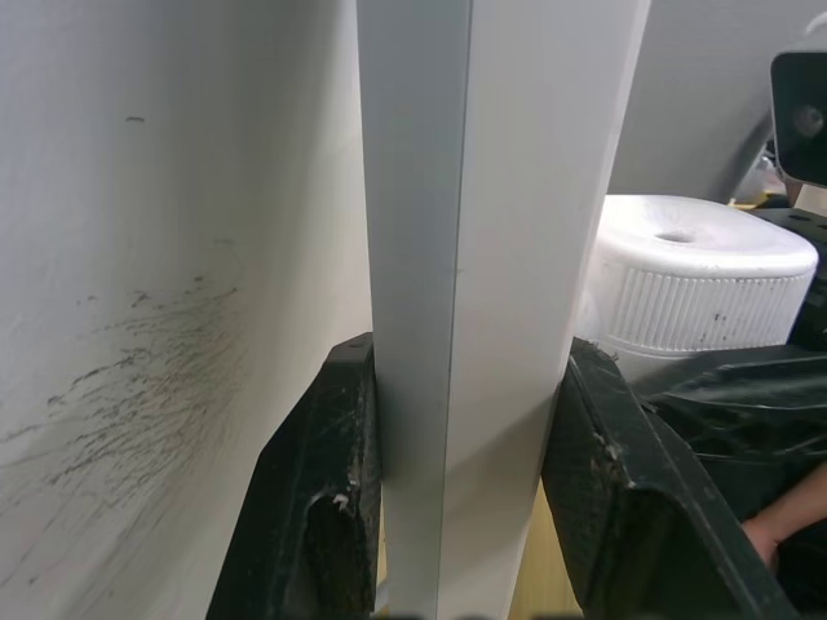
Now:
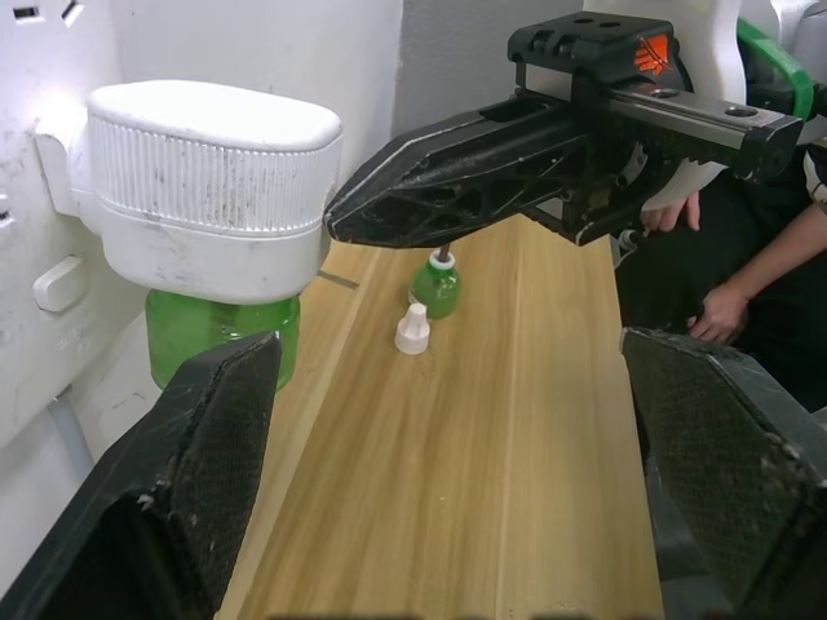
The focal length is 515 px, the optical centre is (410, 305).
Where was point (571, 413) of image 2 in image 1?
out of view
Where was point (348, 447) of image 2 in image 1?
out of view
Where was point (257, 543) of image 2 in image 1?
out of view
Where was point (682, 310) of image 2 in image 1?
hidden
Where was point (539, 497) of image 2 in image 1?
out of view
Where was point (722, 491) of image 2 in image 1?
on the gripper
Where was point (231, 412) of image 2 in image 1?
on the gripper
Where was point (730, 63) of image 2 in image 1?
out of view
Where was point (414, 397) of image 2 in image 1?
out of view
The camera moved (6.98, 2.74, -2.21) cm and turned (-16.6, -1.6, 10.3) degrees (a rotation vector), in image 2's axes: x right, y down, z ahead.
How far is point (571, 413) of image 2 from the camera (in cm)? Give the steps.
Same point in image 1: out of view, so can't triangulate
Depth ≈ 38.9 cm
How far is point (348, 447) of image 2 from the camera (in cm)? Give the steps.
Same point in image 1: out of view, so can't triangulate
Depth ≈ 35.0 cm
